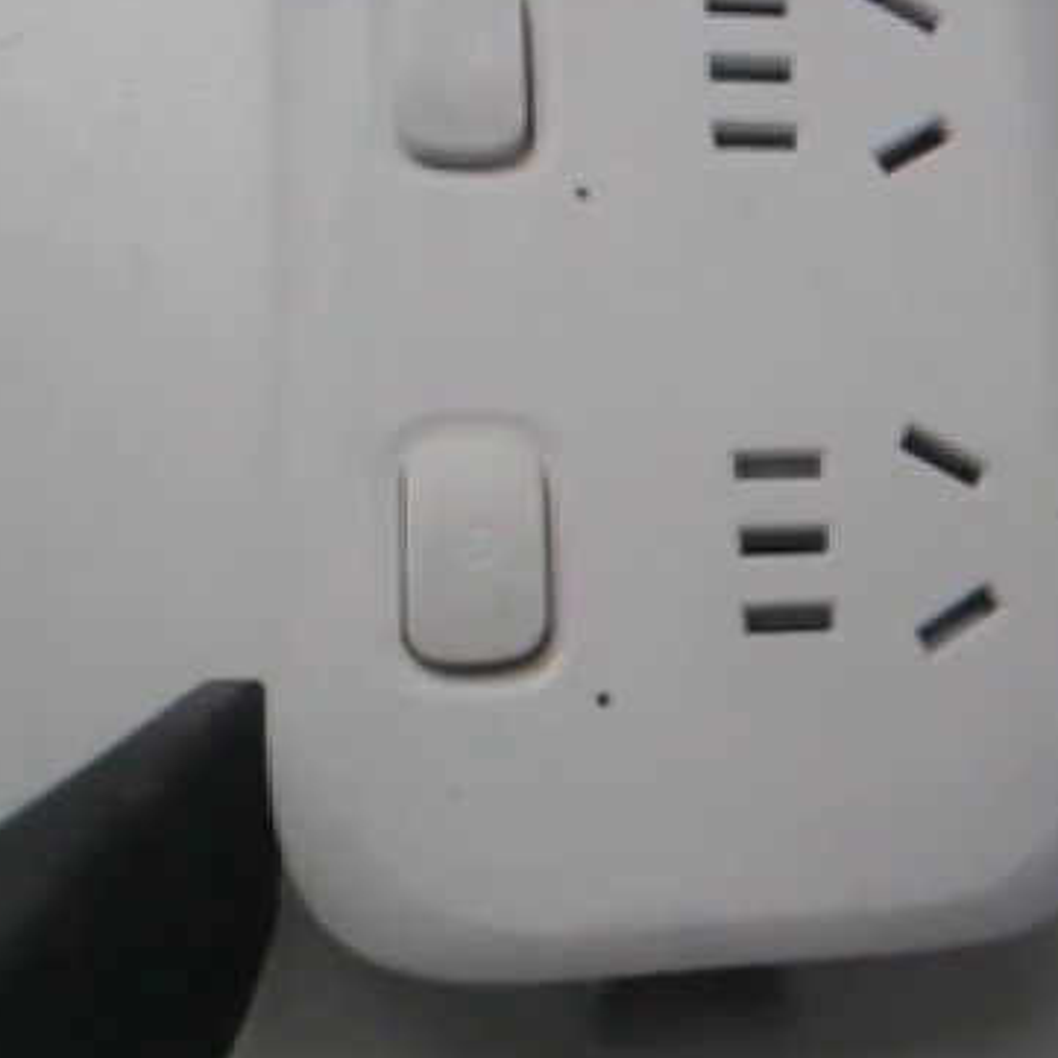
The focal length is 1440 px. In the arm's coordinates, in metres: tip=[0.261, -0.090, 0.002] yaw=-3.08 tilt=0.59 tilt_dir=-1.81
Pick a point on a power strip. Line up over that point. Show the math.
Power strip: pixel (698, 649)
Spot straight below the gripper: (718, 844)
Gap right in the image: about -0.004 m
Gap up in the image: about 0.015 m
Image right, in the arm's axes = (cos(yaw), sin(yaw)) = (cos(-3.08), sin(-3.08)) = (-0.998, -0.062)
Image up, in the arm's axes = (-sin(yaw), cos(yaw)) = (0.062, -0.998)
Move = gap right * image right + gap up * image up = -0.004 * (-0.998, -0.062) + 0.015 * (0.062, -0.998) = (0.005, -0.015) m
New position = tip + move = (0.261, -0.090) + (0.005, -0.015) = (0.266, -0.105) m
Distance to move = sqrt(0.005^2 + (-0.015)^2) = 0.016 m
Already lined up (within 0.02 m)? 0.016 < 0.02, so yes
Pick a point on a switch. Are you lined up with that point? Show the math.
Switch: pixel (479, 599)
Spot straight below the gripper: (718, 844)
Gap right in the image: about -0.021 m
Gap up in the image: about 0.018 m
Image right, in the arm's axes = (cos(yaw), sin(yaw)) = (cos(-3.08), sin(-3.08)) = (-0.998, -0.062)
Image up, in the arm's axes = (-sin(yaw), cos(yaw)) = (0.062, -0.998)
Move = gap right * image right + gap up * image up = -0.021 * (-0.998, -0.062) + 0.018 * (0.062, -0.998) = (0.022, -0.017) m
New position = tip + move = (0.261, -0.090) + (0.022, -0.017) = (0.283, -0.107) m
Distance to move = sqrt(0.022^2 + (-0.017)^2) = 0.028 m
Lined up (within 0.02 m)? 0.028 >= 0.02, so no
